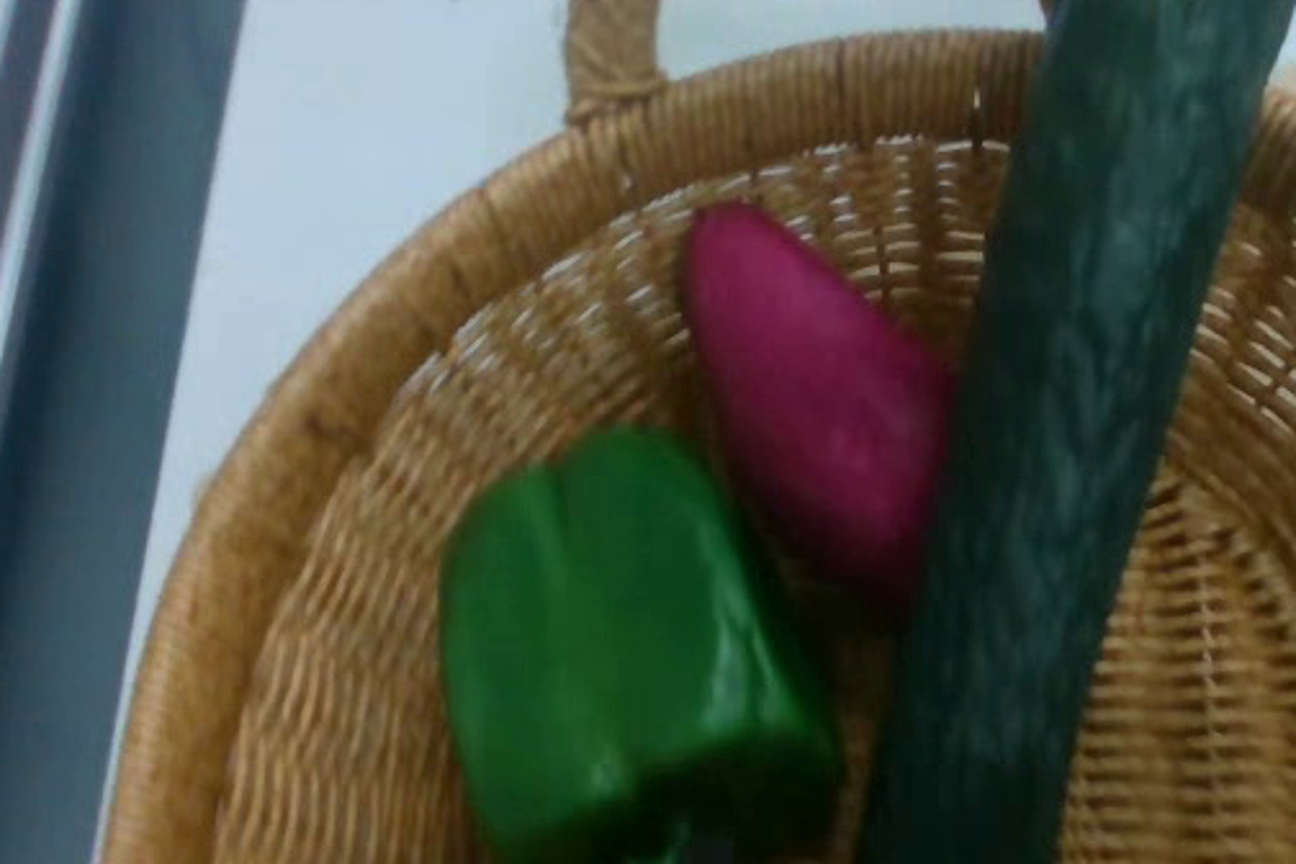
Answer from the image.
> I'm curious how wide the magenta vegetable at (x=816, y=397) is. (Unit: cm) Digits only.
4.2
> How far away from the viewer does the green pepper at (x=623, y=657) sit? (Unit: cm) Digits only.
27.1
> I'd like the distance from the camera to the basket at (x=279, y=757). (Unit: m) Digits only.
0.291
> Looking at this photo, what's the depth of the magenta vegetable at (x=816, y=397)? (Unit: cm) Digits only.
28.8
